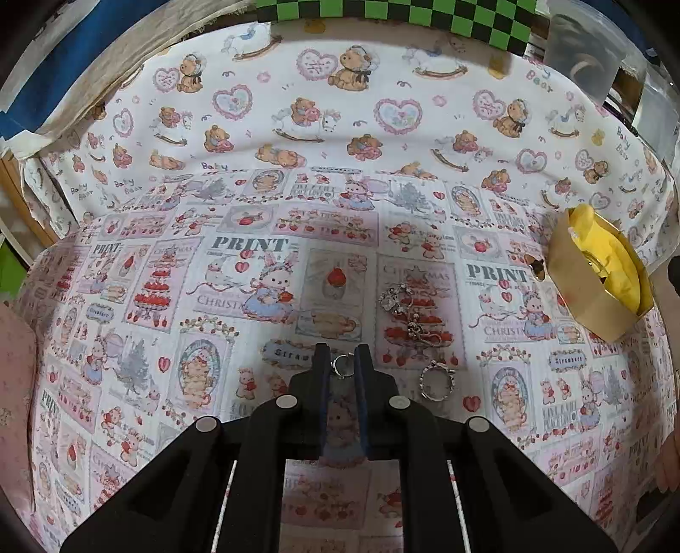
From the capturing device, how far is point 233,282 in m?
0.15

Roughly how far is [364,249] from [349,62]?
0.14m

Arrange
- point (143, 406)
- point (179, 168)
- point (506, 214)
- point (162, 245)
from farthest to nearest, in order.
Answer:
point (179, 168), point (506, 214), point (162, 245), point (143, 406)

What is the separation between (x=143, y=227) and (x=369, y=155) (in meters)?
0.21

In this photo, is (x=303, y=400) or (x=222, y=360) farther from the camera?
(x=222, y=360)

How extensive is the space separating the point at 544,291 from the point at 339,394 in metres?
0.17

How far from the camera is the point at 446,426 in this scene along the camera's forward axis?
6.6 cm

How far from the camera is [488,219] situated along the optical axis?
0.624ft

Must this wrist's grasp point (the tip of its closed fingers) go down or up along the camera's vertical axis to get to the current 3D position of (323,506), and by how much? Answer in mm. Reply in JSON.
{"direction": "down", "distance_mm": 67}

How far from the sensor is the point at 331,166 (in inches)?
8.46

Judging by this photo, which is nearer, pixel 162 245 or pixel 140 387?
pixel 140 387

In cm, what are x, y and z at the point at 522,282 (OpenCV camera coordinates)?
(13.3, -0.1, 15.6)

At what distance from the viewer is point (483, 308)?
146 millimetres

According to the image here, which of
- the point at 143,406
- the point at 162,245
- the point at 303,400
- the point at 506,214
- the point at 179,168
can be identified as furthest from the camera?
the point at 179,168

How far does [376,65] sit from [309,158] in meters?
0.10

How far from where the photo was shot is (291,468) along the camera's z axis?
9.7cm

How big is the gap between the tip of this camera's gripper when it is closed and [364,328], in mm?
19

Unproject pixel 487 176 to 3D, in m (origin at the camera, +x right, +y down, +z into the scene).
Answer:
(0.140, -0.100, 0.201)

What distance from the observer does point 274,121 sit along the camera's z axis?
0.17 meters

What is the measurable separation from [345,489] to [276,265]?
129mm

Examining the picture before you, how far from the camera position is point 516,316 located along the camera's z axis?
0.14m

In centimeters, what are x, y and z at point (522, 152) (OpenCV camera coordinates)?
(16.3, -11.6, 16.6)

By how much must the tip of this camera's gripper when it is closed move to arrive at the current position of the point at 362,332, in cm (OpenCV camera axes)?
(1.3, -0.9, 0.7)

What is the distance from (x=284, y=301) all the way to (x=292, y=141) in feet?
0.46

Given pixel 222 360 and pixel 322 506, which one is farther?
pixel 222 360

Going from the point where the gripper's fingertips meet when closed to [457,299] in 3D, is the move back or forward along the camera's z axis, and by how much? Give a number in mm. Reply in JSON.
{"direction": "forward", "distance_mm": 19}

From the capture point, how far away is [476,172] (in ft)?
0.66
